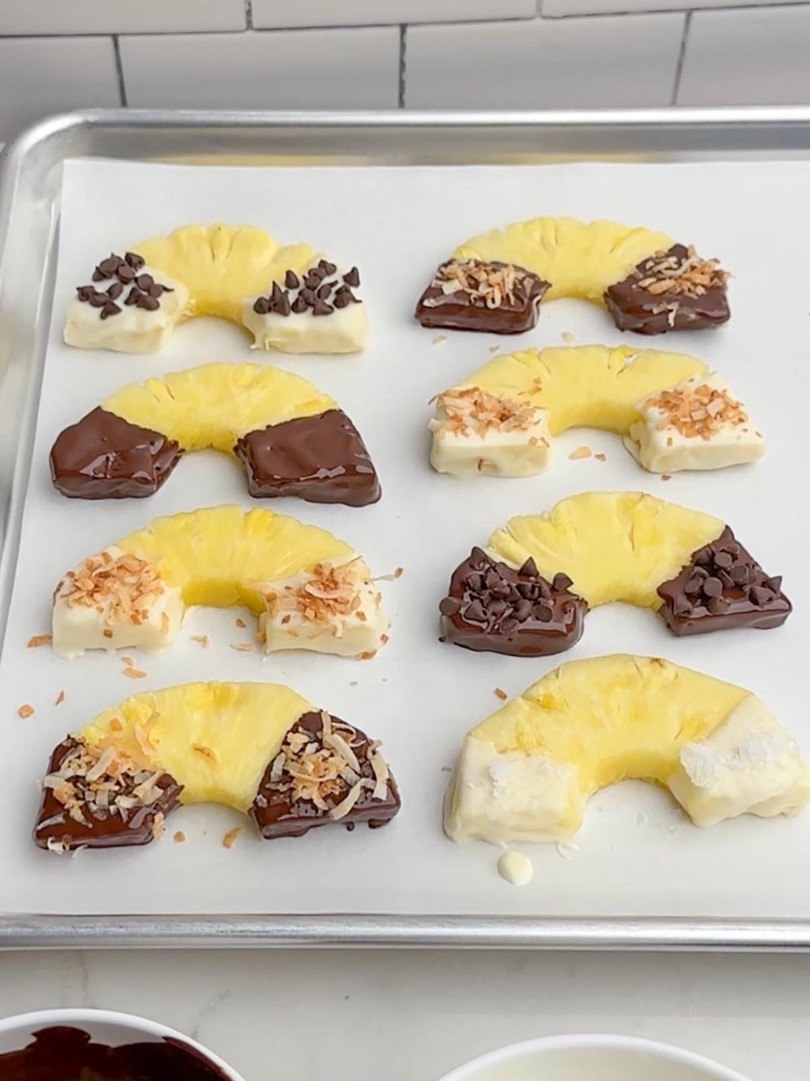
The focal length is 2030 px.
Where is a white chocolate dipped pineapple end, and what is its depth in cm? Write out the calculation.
Location: (694, 428)
Opposite edges: (629, 432), (755, 426)
Size in the image = √((755 − 629)² + (432 − 426)²) = 126 px
True size ≈ 3.7 cm
Depth = focal length × true size ÷ size in the image = 2030 × 3.7 ÷ 126 = 59.6 cm
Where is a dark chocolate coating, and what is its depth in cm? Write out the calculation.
Location: (305, 811)
Opposite edges: (250, 812), (393, 777)
Size in the image = √((393 − 250)² + (812 − 777)²) = 147 px
True size ≈ 3.8 cm
Depth = focal length × true size ÷ size in the image = 2030 × 3.8 ÷ 147 = 52.5 cm
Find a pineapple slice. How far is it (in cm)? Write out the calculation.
Location: (213, 767)
Opposite edges: (44, 781), (381, 758)
Size in the image = √((381 − 44)² + (781 − 758)²) = 338 px
True size ≈ 8.8 cm
Depth = focal length × true size ÷ size in the image = 2030 × 8.8 ÷ 338 = 52.9 cm
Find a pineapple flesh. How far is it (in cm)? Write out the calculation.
Location: (609, 544)
Opposite edges: (489, 546), (719, 535)
Size in the image = √((719 − 489)² + (546 − 535)²) = 230 px
True size ≈ 6.6 cm
Depth = focal length × true size ÷ size in the image = 2030 × 6.6 ÷ 230 = 58.3 cm
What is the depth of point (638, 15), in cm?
66.6
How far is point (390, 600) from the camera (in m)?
0.574
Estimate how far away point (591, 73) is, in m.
0.683
